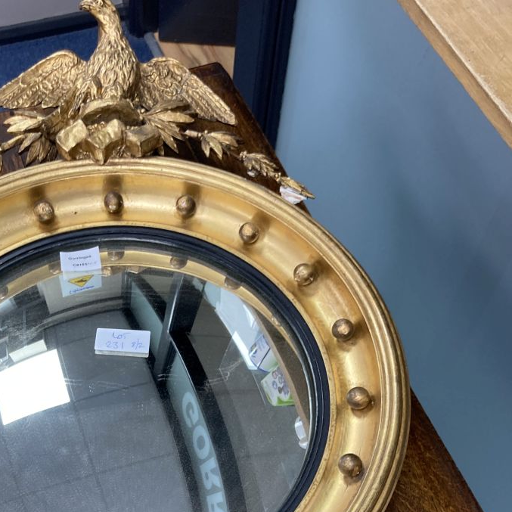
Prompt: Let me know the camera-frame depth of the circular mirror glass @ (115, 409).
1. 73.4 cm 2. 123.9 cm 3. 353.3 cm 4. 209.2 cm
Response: 2

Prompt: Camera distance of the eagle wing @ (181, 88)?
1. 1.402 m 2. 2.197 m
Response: 1

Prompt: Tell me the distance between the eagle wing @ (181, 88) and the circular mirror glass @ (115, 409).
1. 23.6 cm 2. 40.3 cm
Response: 2

